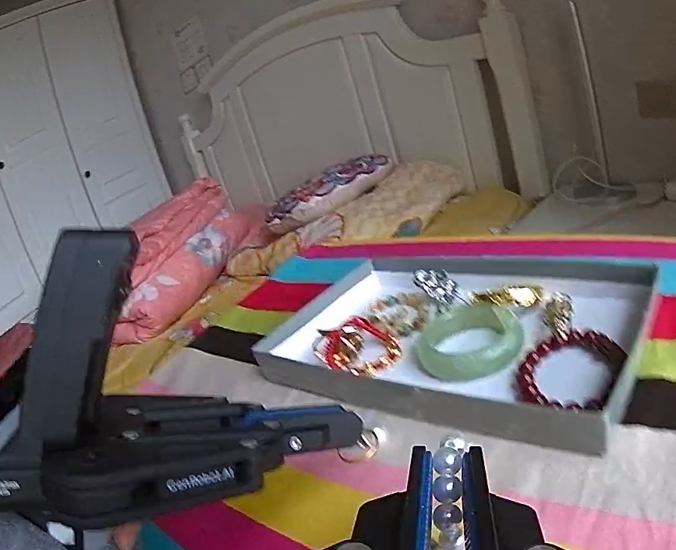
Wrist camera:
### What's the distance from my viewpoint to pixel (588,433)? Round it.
Relative to the camera, pixel (588,433) sits at a depth of 20 centimeters.

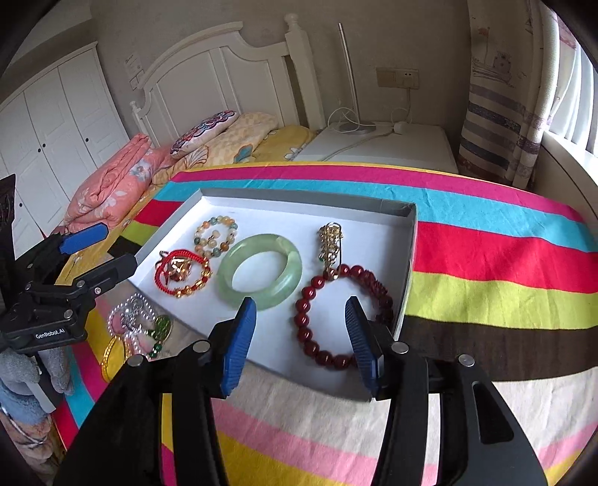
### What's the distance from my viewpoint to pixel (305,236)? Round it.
Relative to the camera, pixel (305,236) sits at a depth of 23 centimeters.

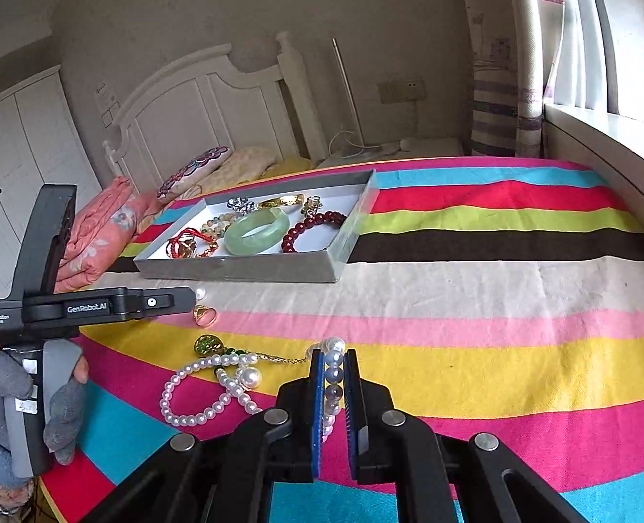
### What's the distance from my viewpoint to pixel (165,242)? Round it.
Relative to the camera, pixel (165,242) sits at a depth of 39 centimeters.

